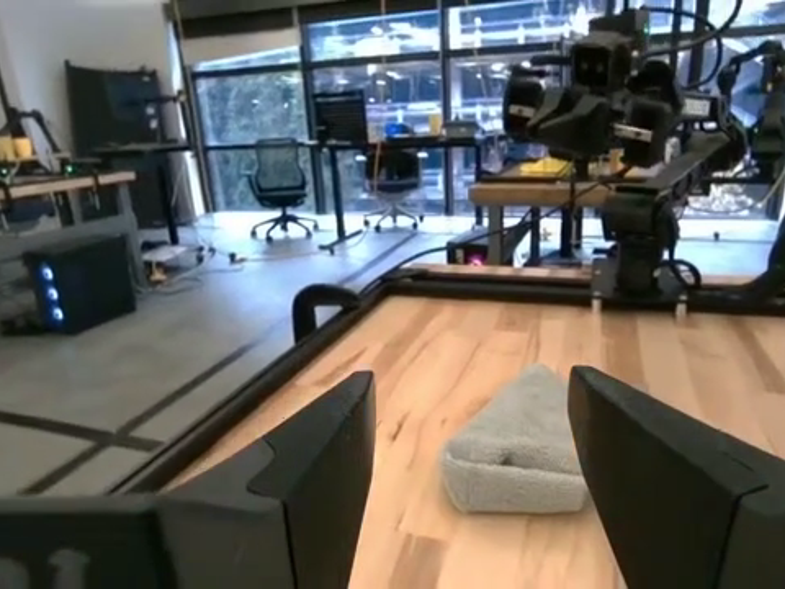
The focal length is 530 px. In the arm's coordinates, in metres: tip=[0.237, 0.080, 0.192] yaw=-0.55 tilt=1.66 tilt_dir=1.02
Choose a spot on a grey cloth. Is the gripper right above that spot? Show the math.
Grey cloth: at (511, 473)
Where the gripper would land: below the picture
Gap right in the picture ≈ 0.043 m
Gap up in the picture ≈ 0.209 m
Picture right, in the arm's axes = (cos(yaw), sin(yaw)) = (cos(-0.55), sin(-0.55)) = (0.853, -0.523)
Picture up, in the arm's axes = (-sin(yaw), cos(yaw)) = (0.523, 0.853)
Move = gap right × picture right + gap up × picture up = 0.043 × (0.853, -0.523) + 0.209 × (0.523, 0.853) = (0.146, 0.156) m
New position = tip + move = (0.237, 0.080) + (0.146, 0.156) = (0.383, 0.236) m
Distance to move = √(0.146² + 0.156²) = 0.214 m
Lined up (within 0.02 m)? 0.214 ≥ 0.02, so no
